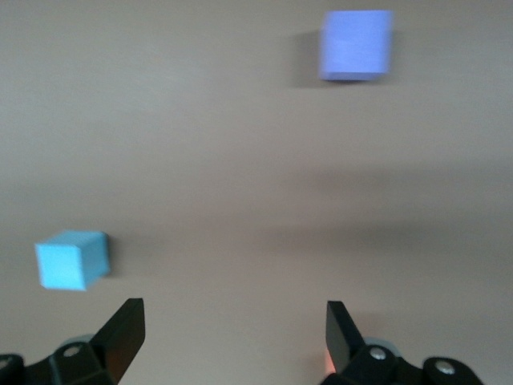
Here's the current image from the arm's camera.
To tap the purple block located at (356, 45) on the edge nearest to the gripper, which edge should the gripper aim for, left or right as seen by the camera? left
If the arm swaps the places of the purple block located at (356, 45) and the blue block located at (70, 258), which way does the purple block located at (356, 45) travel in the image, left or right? left
